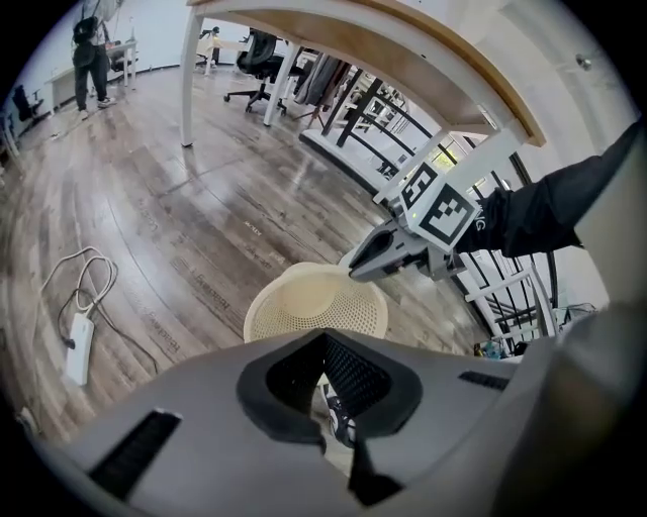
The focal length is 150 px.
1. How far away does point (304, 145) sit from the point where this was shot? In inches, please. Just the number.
42.0
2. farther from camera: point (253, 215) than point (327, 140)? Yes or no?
no
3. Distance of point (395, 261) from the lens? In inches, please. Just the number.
7.4
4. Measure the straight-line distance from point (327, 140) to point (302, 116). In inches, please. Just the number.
21.1
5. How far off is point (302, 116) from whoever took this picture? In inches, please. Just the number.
47.7
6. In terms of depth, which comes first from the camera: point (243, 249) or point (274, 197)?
point (243, 249)
